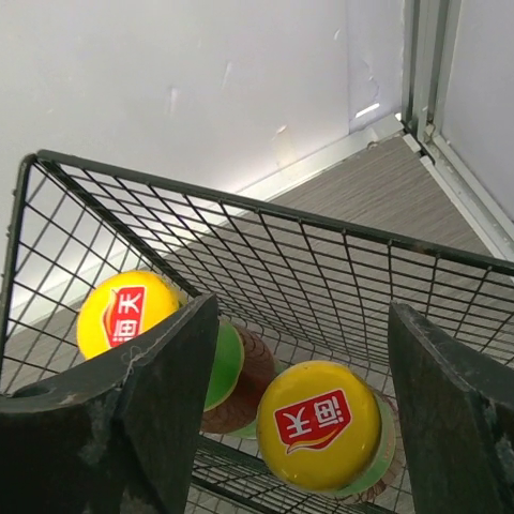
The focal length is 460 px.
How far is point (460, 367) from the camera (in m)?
0.09
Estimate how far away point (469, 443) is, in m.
0.07
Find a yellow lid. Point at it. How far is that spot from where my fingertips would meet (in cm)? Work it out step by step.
Where the fingertips would meet: pixel (300, 310), depth ≈ 14.9 cm
Yellow lid: pixel (318, 414), depth ≈ 11.9 cm
Forward = object depth − fingertip depth = 11.9 − 14.9 = -3.0 cm
Right of the fingertips ≈ 0.5 cm
Down from the fingertips ≈ 2.3 cm
Distance = √(forward² + right² + down²) = √((-3.0)² + 0.5² + 2.3²) = 3.8 cm
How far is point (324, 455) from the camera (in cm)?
11.5
